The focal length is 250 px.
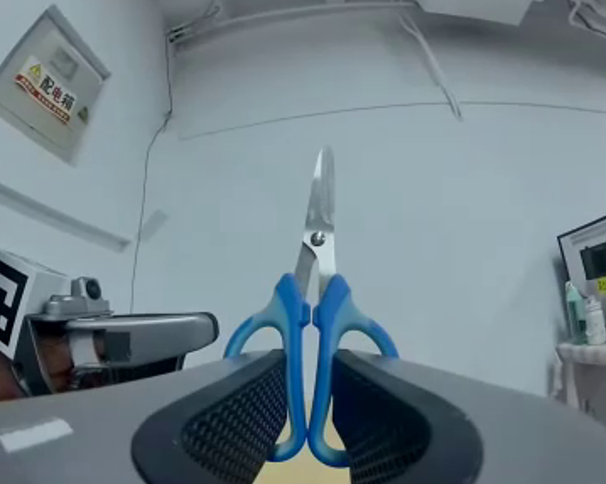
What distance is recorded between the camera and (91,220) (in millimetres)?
891

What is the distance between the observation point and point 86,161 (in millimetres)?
867

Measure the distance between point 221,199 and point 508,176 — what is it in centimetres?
151.9

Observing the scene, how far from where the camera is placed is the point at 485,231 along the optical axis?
1.05 metres

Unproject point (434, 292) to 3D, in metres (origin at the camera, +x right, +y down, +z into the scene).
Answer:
(0.569, 0.225, 1.024)

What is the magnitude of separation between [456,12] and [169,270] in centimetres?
243.5

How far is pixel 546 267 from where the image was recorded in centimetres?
96.7

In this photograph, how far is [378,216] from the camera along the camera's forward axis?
1138 millimetres

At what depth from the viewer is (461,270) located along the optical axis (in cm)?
103.0

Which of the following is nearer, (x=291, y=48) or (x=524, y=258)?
(x=524, y=258)

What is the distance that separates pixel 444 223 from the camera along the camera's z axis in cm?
109.1

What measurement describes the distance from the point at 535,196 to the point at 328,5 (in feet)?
6.03

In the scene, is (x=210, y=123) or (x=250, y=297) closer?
(x=250, y=297)

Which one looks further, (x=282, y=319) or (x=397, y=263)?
(x=397, y=263)

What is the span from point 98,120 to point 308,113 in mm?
1067

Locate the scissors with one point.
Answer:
[311, 290]

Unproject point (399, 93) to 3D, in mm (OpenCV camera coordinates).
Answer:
(563, -867, 1298)

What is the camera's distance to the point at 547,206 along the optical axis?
40.69 inches
